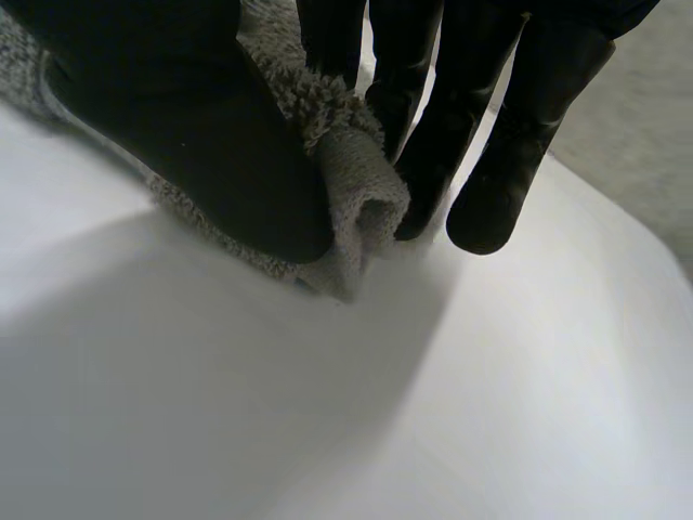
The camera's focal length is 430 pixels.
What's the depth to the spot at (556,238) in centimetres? I'd say 29.0 cm.
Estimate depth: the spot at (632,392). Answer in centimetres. 19.4 cm from the camera.
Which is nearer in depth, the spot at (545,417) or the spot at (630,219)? That's the spot at (545,417).
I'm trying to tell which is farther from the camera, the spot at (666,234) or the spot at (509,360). The spot at (666,234) is further.
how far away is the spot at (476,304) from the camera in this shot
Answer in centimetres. Depth: 17.4 cm.
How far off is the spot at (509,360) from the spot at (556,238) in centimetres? Approximately 16.1 cm.
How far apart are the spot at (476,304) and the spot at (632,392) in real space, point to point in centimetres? I'd say 9.1 cm.
